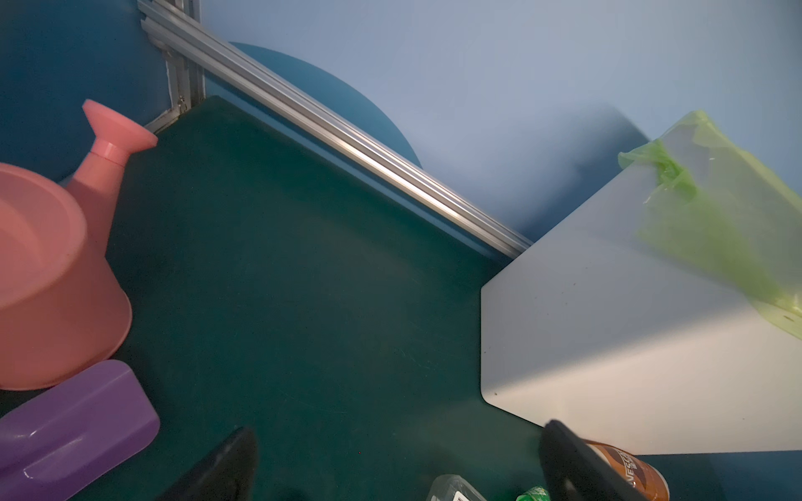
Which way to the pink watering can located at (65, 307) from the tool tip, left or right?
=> left
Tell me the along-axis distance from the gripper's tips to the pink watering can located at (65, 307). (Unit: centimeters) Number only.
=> 7.8
